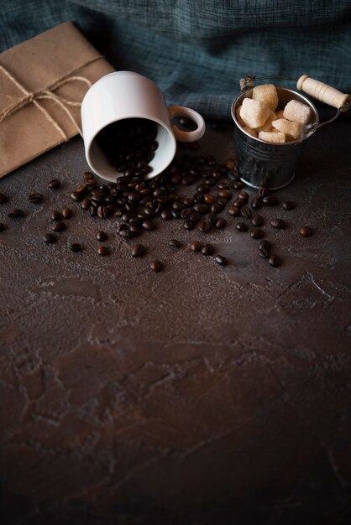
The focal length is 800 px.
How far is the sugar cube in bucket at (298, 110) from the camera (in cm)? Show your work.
Endpoints: (284, 107), (310, 117)
Actual size ≈ 2.1 cm
Size in pixels = √((310 − 284)² + (117 − 107)²) = 28 px
Depth = focal length × actual size ÷ size in pixels = 800 × 2.1 ÷ 28 = 60.0 cm
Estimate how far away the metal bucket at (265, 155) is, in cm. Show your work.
Endpoints: (277, 86), (277, 189)
Actual size ≈ 7.9 cm
Size in pixels = 189 − 86 = 103 px
Depth = focal length × actual size ÷ size in pixels = 800 × 7.9 ÷ 103 = 61.4 cm
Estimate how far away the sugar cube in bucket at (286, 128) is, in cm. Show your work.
Endpoints: (272, 121), (301, 136)
Actual size ≈ 2.4 cm
Size in pixels = √((301 − 272)² + (136 − 121)²) = 33 px
Depth = focal length × actual size ÷ size in pixels = 800 × 2.4 ÷ 33 = 58.2 cm
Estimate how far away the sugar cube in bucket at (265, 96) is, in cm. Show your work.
Endpoints: (272, 84), (272, 112)
Actual size ≈ 2.1 cm
Size in pixels = 112 − 84 = 28 px
Depth = focal length × actual size ÷ size in pixels = 800 × 2.1 ÷ 28 = 60.0 cm
